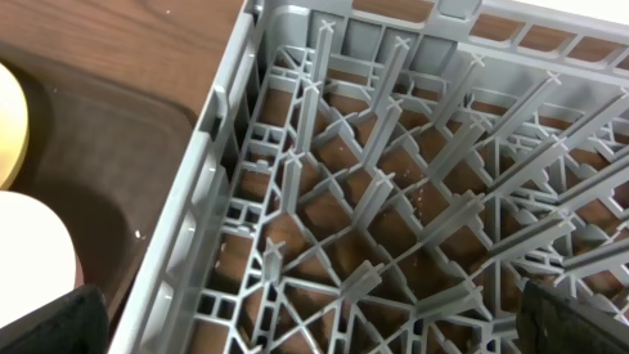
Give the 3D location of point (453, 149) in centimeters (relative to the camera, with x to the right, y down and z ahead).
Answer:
(10.2, -2.0, 30.9)

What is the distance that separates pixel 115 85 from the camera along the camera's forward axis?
0.353 m

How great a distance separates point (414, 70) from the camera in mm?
378

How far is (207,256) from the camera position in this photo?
0.277 metres

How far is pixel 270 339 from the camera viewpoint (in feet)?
0.881

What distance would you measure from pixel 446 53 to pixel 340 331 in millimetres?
241

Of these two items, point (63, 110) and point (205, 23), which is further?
point (205, 23)

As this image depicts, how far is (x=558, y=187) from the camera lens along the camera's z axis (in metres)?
0.340

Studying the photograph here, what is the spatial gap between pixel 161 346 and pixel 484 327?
0.678 feet

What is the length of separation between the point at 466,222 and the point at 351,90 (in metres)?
0.143

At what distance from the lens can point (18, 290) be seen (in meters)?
0.271

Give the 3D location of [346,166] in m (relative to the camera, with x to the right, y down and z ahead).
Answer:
(0.026, -0.008, 0.337)

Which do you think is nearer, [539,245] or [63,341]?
[63,341]

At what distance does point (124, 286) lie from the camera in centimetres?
28.4

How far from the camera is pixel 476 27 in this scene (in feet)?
1.100

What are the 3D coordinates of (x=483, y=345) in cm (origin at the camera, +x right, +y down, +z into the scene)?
(11.2, 11.2, 28.1)

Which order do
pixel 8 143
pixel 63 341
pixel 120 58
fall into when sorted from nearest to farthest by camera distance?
pixel 63 341 < pixel 8 143 < pixel 120 58

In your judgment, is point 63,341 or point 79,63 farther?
point 79,63

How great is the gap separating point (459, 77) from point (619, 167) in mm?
129

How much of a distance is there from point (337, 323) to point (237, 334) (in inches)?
2.56

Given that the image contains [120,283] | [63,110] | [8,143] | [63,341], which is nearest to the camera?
[63,341]

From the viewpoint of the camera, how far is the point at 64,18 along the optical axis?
1.253 feet

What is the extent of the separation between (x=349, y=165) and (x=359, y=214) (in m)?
0.049
